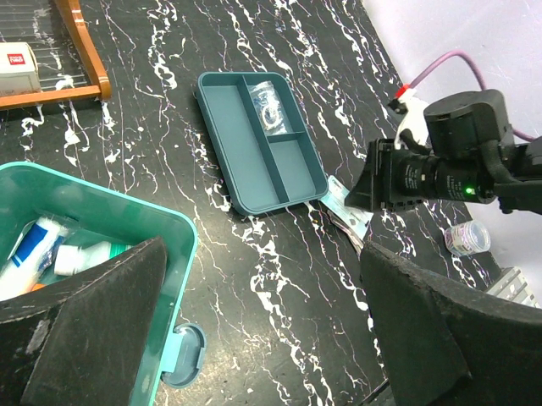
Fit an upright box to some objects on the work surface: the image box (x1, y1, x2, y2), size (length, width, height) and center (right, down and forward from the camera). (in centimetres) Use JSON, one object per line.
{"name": "teal divided tray", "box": [196, 72, 328, 215], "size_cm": [21.4, 16.5, 2.8], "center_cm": [-1.5, -9.6, 49.1]}

